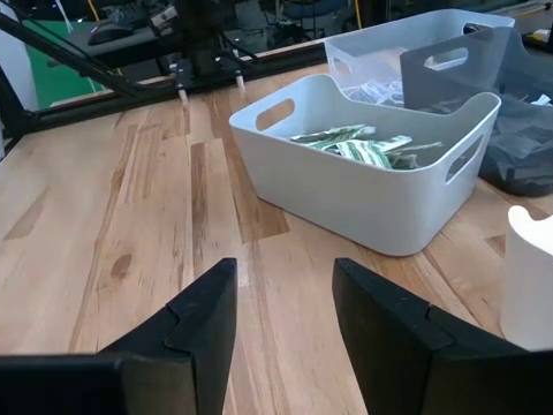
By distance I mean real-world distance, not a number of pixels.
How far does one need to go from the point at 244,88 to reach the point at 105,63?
1.734ft

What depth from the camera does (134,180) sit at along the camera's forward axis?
464 mm

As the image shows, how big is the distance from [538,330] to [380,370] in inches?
6.39

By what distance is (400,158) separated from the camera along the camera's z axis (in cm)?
32.4

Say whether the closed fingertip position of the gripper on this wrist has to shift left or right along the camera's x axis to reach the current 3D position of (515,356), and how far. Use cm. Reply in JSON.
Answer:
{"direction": "right", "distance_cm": 2.3}

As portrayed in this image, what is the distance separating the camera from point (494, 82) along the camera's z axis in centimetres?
46.9

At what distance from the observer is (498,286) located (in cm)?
25.7

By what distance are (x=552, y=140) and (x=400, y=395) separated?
0.325 m

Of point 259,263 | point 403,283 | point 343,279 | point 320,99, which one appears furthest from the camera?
point 320,99

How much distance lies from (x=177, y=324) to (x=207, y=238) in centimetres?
28.3

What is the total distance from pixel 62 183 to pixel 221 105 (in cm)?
28.2

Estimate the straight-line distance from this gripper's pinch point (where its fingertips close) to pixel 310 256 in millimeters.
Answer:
197

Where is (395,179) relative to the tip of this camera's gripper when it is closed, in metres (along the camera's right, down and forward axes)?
(0.072, -0.037, 0.134)

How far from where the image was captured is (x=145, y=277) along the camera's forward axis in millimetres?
314

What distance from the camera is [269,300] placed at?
10.76 inches

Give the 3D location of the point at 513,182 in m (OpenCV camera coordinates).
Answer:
(0.200, -0.021, 0.328)

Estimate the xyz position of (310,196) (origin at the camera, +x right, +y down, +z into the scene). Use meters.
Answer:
(0.028, -0.009, 0.314)

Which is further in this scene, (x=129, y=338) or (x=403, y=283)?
(x=403, y=283)

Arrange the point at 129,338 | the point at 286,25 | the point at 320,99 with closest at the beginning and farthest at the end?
the point at 129,338
the point at 320,99
the point at 286,25

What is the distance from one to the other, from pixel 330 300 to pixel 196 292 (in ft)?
0.651

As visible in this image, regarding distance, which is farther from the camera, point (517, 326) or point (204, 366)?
point (517, 326)

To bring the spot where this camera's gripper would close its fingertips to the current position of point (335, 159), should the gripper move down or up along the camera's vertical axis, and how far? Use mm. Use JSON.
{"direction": "up", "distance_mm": 52}

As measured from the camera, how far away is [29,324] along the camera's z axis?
0.940ft

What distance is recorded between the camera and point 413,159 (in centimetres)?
32.2

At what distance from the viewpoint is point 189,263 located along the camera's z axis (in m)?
0.319

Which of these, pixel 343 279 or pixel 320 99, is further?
pixel 320 99

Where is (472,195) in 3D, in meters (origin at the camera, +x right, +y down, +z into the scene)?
(0.172, -0.011, 0.339)
